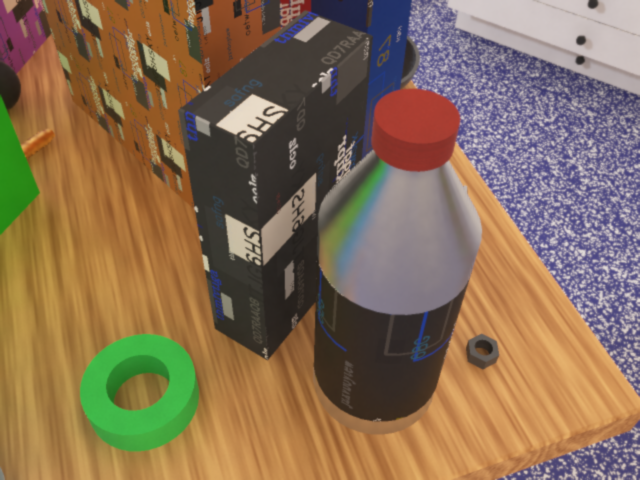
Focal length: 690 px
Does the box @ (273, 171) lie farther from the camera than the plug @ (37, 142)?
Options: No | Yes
No
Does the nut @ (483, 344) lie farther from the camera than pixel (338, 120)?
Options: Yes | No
Yes
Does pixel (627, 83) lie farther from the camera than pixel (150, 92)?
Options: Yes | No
Yes
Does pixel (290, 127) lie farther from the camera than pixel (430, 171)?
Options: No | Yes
Yes
